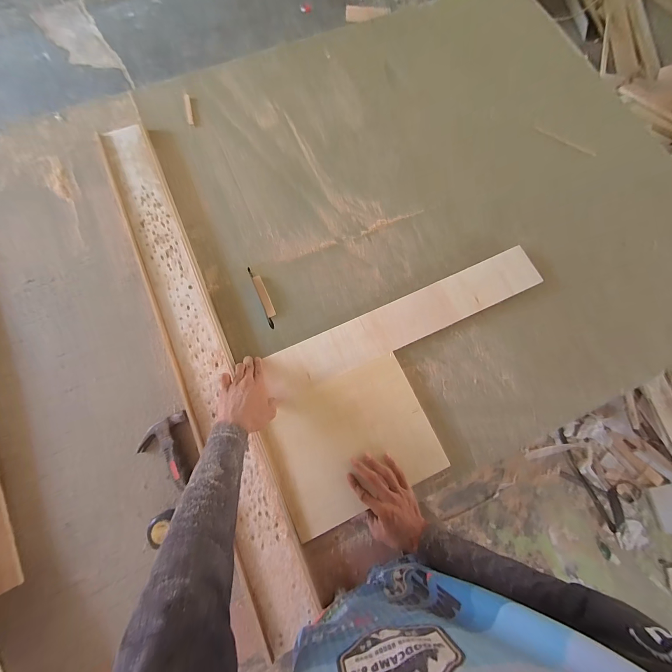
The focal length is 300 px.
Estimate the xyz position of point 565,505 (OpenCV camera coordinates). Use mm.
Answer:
(946, 698, 1235)

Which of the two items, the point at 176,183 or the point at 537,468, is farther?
the point at 537,468

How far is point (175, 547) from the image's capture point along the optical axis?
0.335 meters

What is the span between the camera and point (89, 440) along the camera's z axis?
58.5 centimetres

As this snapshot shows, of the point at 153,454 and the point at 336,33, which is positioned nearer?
the point at 153,454

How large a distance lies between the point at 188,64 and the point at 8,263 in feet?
5.379

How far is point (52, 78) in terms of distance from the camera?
1.562 metres

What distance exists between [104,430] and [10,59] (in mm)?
2256

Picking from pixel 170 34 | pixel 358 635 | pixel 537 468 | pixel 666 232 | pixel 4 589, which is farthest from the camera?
pixel 170 34

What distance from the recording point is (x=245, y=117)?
0.775 metres

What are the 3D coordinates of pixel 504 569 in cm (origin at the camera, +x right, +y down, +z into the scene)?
(24.0, 33.3, 42.8)

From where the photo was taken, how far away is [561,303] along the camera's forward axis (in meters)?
0.685

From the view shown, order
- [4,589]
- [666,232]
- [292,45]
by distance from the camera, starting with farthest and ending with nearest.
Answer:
[292,45], [666,232], [4,589]

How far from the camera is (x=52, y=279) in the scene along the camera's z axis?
2.165 feet

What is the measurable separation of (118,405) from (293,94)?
2.845ft

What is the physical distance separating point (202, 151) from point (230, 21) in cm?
162.1

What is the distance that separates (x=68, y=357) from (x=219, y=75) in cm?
79.8

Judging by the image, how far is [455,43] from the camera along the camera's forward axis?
85.3cm

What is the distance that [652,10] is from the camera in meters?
1.427

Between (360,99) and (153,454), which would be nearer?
(153,454)

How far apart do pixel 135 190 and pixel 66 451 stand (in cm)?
57.5

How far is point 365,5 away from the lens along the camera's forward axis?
1.891 meters

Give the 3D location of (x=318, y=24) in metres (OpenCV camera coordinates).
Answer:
(-0.111, -1.935, 1.860)
